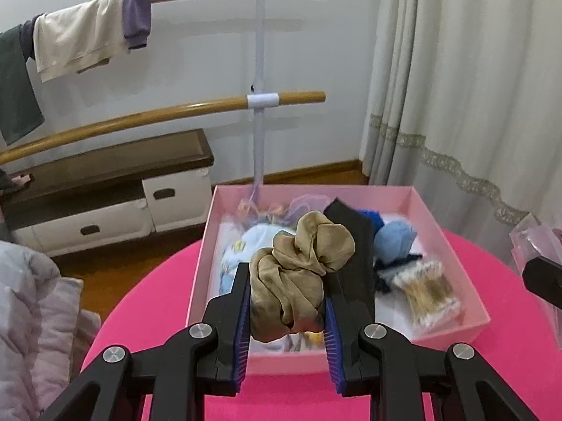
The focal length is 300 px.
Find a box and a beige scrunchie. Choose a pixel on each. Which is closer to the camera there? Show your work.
Box: at (387, 199), depth: about 42.4 cm
Beige scrunchie: at (287, 284), depth: about 10.3 cm
Depths: 10.3 < 42.4
Answer: beige scrunchie
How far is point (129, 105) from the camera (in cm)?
122.4
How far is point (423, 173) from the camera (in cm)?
137.9
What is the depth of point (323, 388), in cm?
22.4
